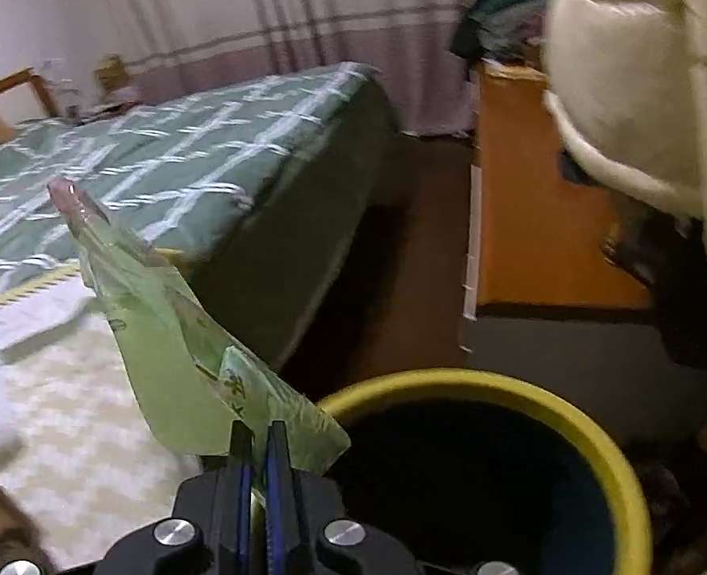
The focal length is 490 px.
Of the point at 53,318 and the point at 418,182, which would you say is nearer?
the point at 53,318

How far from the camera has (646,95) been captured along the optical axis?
0.245 metres

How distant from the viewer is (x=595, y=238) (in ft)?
2.180

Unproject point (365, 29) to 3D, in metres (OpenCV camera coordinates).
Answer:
(0.130, -1.484, 2.558)

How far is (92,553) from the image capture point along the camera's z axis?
184 mm

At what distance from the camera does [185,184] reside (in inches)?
42.11

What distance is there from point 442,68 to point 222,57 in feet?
4.528

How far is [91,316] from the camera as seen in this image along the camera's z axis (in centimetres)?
33.4

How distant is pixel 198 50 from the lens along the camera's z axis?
111.41 inches

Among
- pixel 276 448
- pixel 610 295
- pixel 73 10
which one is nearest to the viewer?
pixel 276 448

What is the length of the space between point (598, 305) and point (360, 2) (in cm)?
255.2

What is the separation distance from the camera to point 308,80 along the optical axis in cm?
183.7

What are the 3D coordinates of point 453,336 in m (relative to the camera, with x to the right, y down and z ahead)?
(0.306, 0.142, 1.458)

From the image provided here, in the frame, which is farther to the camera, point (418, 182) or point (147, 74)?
point (147, 74)

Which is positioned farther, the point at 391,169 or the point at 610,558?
the point at 391,169

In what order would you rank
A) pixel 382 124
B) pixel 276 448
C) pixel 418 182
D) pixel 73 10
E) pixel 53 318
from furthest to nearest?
pixel 73 10
pixel 418 182
pixel 382 124
pixel 53 318
pixel 276 448

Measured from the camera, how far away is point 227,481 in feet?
0.304

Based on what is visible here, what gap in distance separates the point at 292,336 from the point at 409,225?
106.8 cm

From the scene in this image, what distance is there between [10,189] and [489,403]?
1941 mm

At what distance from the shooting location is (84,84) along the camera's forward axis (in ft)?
9.460

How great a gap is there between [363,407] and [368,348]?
3.813 ft

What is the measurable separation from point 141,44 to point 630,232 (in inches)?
130.67

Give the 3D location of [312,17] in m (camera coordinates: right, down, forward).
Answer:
(-0.171, -1.601, 2.597)
